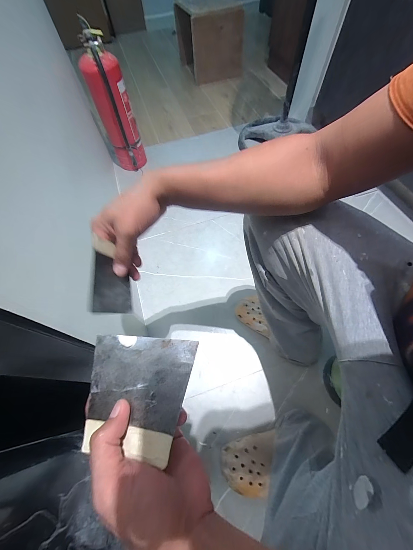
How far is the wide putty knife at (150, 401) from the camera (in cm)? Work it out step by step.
Edges: (154, 337), (128, 458)
Real size parallel to the image plane ≈ 11.3 cm
Size in pixels = √((154 − 128)² + (458 − 337)²) = 124 px
Focal length ≈ 220 px
Distance = focal length × real size / size in pixels = 220 × 11.3 / 124 = 20.0 cm
